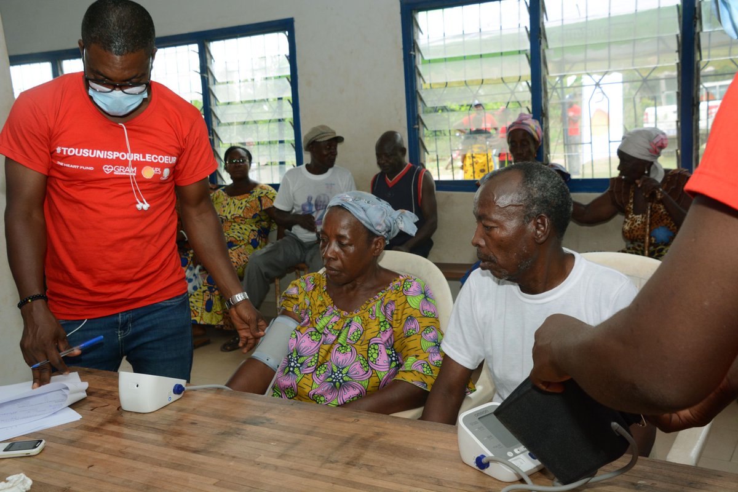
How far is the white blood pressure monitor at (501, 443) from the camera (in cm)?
120.4
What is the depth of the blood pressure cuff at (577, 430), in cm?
107.7
